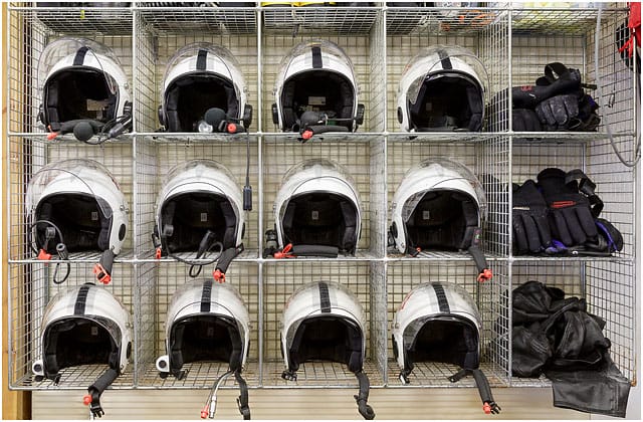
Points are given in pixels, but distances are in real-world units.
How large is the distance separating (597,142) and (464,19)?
1.04 meters

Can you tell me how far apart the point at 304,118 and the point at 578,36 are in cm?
181

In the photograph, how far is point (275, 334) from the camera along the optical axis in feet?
9.50

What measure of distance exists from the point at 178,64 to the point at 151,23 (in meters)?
0.43

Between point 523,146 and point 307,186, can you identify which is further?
point 523,146

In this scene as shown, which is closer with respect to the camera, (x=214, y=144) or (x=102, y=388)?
(x=102, y=388)

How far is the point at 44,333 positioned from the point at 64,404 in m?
0.78

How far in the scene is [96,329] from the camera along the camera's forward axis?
255 centimetres

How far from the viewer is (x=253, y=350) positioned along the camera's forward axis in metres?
2.88

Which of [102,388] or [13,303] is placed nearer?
[102,388]

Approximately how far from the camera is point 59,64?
7.86 ft

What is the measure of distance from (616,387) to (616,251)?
65 cm

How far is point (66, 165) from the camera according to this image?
248cm

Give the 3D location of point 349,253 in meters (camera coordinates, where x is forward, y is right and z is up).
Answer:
(2.51, 0.14, -0.22)

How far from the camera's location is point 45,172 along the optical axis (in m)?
2.46

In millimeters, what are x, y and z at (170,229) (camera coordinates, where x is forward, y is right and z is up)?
(2377, -727, -89)

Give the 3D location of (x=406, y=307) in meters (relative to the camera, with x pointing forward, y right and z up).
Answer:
(2.49, 0.43, -0.49)

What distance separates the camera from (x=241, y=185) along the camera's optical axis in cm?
287

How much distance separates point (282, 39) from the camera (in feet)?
9.52

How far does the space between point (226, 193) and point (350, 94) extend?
79 centimetres

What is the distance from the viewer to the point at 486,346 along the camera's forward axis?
280cm
